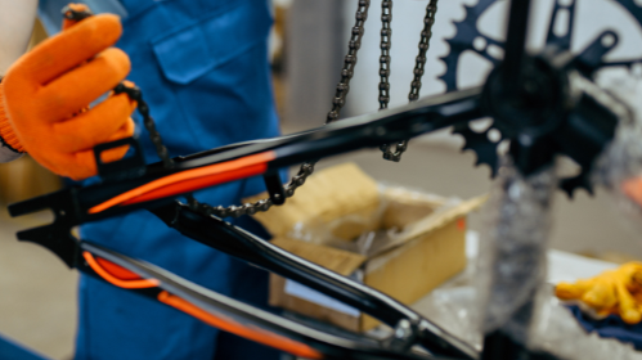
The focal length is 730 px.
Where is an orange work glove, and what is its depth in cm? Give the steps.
Location: (67, 98)
Endpoints: (36, 160), (108, 14)
Span in pixels = √((108 − 36)² + (160 − 14)²) = 163 px
Real span ≈ 16.2 cm
Depth = focal length × real span ÷ span in pixels = 730 × 16.2 ÷ 163 = 72.6 cm
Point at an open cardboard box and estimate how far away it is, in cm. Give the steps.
Location: (366, 241)
Endpoints: (278, 246), (463, 233)
Span in pixels = √((463 − 278)² + (246 − 233)²) = 185 px
Real span ≈ 32.1 cm
Depth = focal length × real span ÷ span in pixels = 730 × 32.1 ÷ 185 = 126.7 cm
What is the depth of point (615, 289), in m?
1.125
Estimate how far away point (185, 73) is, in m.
1.139
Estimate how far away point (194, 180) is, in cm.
74.3
